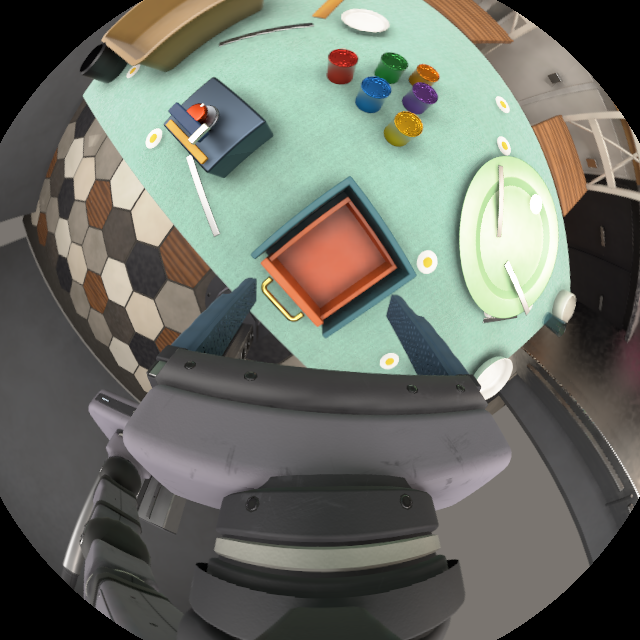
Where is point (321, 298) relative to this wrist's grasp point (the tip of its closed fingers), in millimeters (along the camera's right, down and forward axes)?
(0, -22, 236)

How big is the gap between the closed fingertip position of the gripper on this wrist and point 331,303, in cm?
22.3

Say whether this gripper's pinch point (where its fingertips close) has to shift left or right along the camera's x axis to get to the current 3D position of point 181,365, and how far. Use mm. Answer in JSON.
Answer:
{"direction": "left", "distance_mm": 55}

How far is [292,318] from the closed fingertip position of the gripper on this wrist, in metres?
0.220

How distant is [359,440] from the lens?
53 millimetres

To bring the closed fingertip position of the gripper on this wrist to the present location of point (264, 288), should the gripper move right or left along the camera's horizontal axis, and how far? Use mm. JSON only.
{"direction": "left", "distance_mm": 105}

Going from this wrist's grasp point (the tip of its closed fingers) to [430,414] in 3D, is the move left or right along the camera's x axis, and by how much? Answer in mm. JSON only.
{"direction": "right", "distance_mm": 34}

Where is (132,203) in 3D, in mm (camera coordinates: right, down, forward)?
(-1244, -773, 938)

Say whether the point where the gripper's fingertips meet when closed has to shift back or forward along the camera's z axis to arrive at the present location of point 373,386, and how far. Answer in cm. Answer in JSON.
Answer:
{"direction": "back", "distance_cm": 13.3}

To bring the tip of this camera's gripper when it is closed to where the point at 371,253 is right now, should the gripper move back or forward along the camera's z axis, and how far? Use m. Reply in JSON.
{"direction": "forward", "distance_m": 0.195}

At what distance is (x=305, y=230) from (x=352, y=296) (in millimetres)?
144

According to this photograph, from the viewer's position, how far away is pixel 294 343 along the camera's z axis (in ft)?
1.689

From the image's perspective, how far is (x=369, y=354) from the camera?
53.3cm

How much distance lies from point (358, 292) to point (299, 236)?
14.4cm

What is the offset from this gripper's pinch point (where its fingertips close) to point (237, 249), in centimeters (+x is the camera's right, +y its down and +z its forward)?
(-17.2, -12.2, 20.6)

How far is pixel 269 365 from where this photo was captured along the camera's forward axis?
78 millimetres

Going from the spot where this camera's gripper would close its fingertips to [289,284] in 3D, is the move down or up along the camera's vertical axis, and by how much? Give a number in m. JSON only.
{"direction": "up", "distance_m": 0.040}

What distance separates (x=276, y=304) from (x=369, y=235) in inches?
8.40

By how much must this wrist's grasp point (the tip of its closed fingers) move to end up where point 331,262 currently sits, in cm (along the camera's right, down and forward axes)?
(1.8, -8.8, 20.3)

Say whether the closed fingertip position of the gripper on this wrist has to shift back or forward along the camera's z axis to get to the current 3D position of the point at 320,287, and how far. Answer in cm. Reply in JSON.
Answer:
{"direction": "forward", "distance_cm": 22.5}
